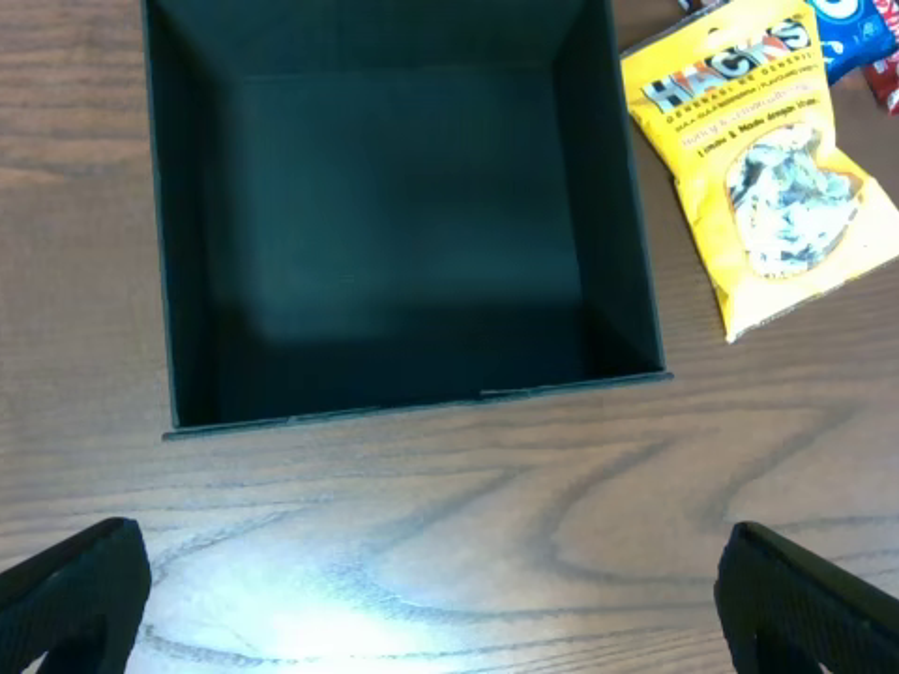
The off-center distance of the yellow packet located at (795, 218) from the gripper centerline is 7.4 inches right.
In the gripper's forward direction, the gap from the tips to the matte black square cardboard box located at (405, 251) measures 9.1 inches.
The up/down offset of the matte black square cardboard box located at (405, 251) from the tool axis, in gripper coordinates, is 1.1 inches down.
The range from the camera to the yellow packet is 12.1 inches.
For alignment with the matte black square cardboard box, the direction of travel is left.
